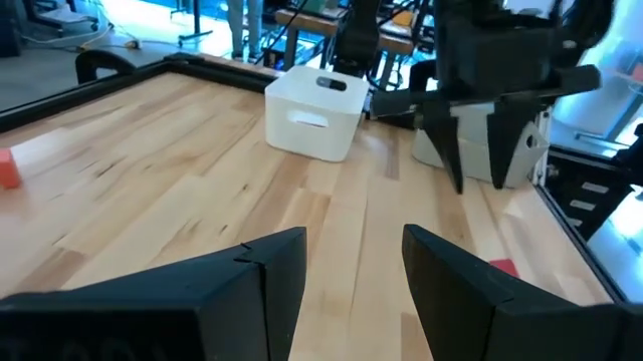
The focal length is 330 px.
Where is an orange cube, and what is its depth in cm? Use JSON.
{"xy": [10, 175], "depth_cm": 31.8}
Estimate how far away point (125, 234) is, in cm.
30.2
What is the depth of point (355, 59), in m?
0.62
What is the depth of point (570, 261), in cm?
39.4
